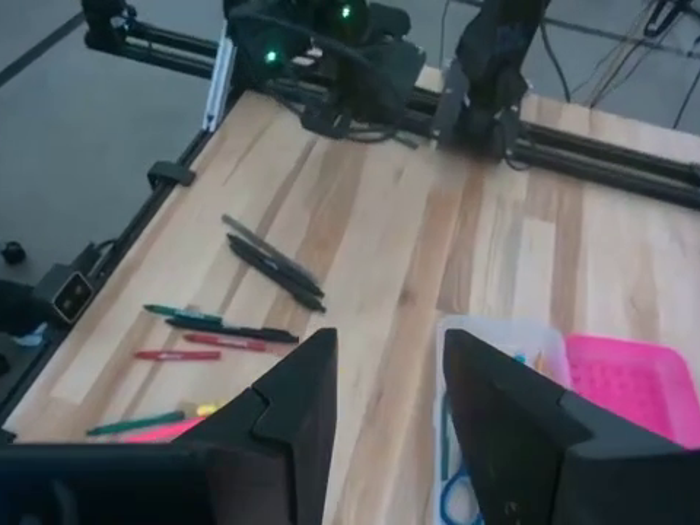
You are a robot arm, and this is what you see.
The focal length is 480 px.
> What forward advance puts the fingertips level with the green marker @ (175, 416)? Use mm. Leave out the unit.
277
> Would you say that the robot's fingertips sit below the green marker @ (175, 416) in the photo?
no
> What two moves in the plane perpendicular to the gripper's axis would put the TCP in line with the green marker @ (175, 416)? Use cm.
17.5 to the left, 23.9 down
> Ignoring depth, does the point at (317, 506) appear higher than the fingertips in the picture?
no
